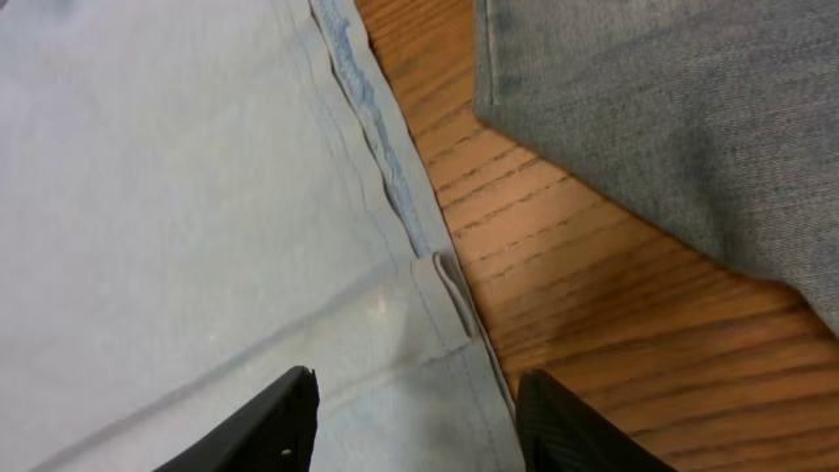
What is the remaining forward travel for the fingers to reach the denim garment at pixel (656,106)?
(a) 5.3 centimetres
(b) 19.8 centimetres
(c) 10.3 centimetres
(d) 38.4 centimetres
a
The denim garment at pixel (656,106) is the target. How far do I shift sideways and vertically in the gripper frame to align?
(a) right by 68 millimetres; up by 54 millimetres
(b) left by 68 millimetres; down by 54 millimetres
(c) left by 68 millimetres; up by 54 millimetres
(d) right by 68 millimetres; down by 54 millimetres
a
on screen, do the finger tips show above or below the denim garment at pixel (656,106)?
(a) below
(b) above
a
